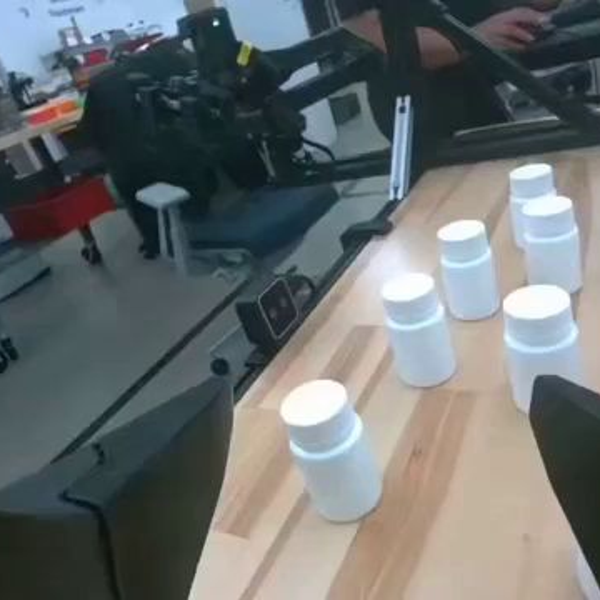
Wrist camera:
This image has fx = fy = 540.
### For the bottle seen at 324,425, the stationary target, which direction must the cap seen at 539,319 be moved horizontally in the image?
left

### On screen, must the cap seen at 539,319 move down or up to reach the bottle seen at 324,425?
down

